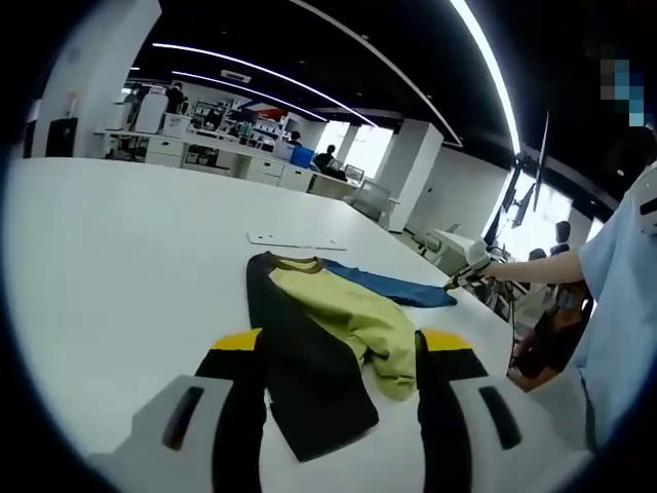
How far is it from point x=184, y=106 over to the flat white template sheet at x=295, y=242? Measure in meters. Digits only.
6.17

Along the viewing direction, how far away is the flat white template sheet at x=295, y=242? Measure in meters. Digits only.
0.55

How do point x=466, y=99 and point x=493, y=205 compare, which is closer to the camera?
point x=466, y=99

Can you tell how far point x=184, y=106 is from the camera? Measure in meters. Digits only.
3.73

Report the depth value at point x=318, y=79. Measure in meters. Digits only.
3.84

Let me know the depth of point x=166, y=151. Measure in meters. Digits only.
1.43

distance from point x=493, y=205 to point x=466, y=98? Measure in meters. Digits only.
2.49

